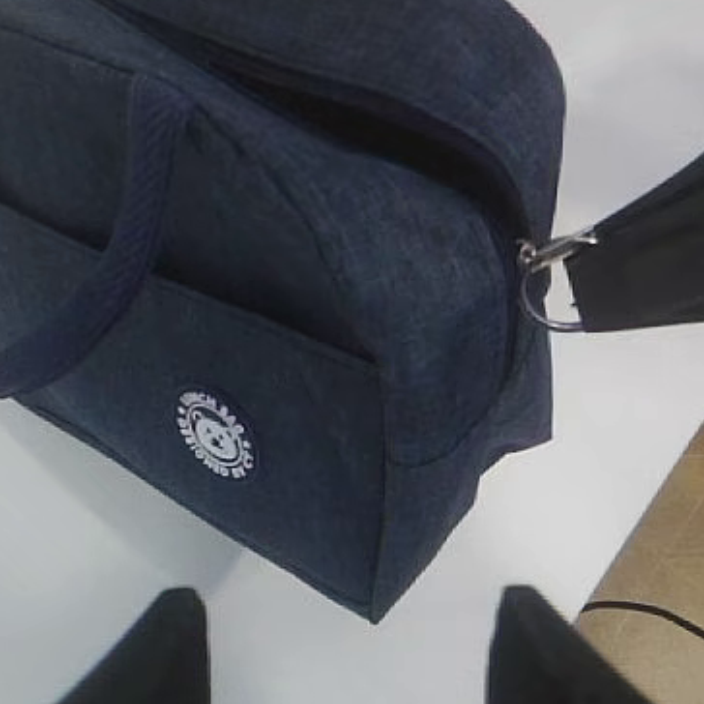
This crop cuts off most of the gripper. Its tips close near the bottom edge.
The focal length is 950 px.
How far is the small white logo at (x=217, y=436) in front of your fingers, counting only the direction they point (centimeters)? Round it.
Answer:
About 16 cm along the axis.
Left or right: where is the small white logo at (x=217, y=436) relative to the jaws?
Answer:
I'd say left.
